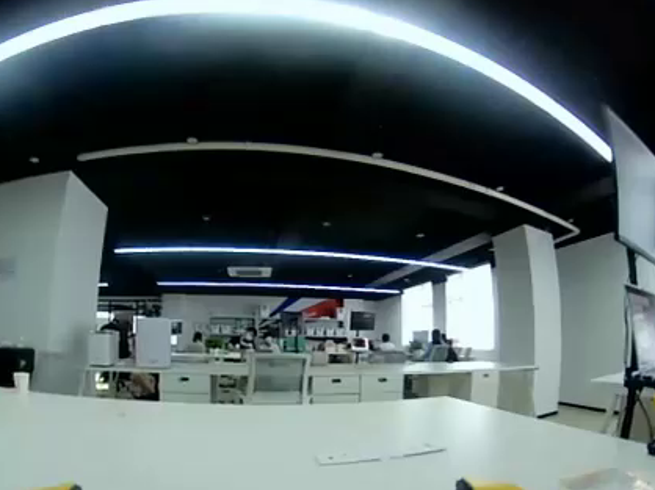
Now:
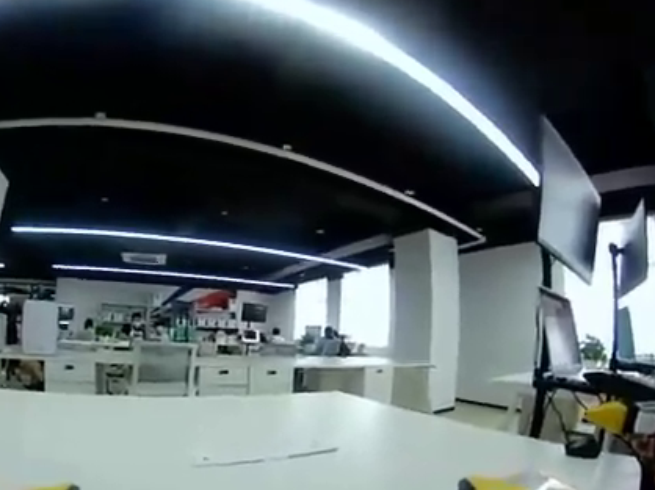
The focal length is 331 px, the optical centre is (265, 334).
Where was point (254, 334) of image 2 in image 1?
[363, 342]
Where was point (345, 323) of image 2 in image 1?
[451, 327]
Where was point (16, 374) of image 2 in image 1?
[126, 386]
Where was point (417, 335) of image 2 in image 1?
[521, 337]
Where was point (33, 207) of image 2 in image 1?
[135, 229]
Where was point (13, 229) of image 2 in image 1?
[116, 251]
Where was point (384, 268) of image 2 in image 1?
[486, 268]
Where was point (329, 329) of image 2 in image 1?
[437, 334]
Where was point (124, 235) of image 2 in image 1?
[226, 250]
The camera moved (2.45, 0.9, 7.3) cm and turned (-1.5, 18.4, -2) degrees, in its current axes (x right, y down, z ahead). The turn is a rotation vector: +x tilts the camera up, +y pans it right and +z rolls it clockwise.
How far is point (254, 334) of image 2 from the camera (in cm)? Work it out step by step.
In image 1: (363, 342)
Lens distortion: small
With the camera's turn undone = (363, 342) rotated by (1.5, -18.4, 2) degrees = (254, 335)
Parallax in y = 335 − 334 = 1 px, too small to triangulate
Depth ≈ 544.7 cm
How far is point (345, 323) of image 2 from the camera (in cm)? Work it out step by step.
In image 1: (451, 327)
Lens distortion: too large to triangulate
Depth ≈ 596.4 cm
